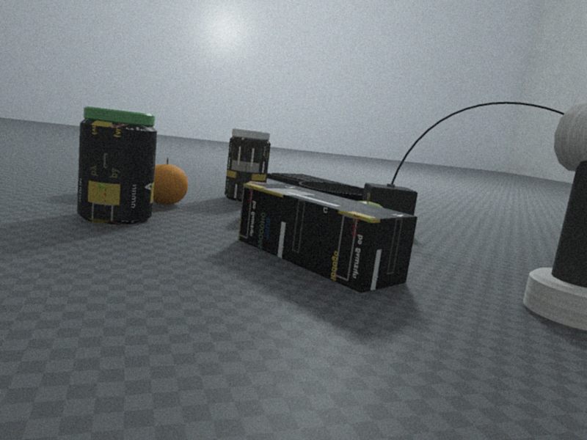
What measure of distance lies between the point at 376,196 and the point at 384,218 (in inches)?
11.58

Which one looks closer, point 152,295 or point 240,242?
point 152,295

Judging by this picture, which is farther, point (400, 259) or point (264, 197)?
point (264, 197)

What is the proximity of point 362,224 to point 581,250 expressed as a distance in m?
0.185

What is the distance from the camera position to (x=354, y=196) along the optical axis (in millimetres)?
805

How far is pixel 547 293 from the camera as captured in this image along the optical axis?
15.68 inches

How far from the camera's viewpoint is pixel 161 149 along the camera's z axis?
5.956 ft

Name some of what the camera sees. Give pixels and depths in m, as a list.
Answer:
- box (329, 235): 0.440 m
- jar (246, 160): 0.803 m

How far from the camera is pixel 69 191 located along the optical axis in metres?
0.719

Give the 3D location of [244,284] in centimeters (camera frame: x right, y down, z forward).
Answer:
(-4.2, 5.6, 40.1)

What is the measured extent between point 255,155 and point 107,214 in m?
0.322

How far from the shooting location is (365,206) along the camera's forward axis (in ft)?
1.548

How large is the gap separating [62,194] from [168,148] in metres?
1.247

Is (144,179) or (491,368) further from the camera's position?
(144,179)

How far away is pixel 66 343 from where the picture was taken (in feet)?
0.872

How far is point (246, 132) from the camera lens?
797mm

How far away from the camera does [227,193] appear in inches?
32.55

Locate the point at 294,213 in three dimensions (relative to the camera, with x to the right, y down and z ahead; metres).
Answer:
(0.001, -0.007, 0.475)
